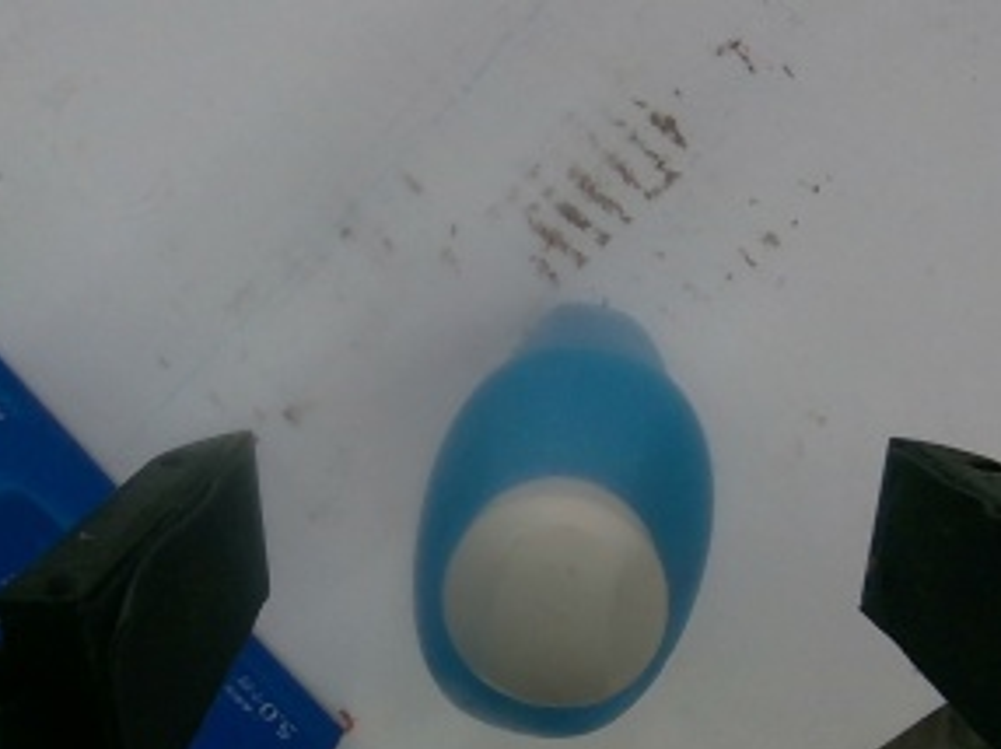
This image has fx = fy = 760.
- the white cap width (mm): 33
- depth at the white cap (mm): 113
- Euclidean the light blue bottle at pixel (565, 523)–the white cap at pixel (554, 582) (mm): 9
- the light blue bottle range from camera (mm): 113
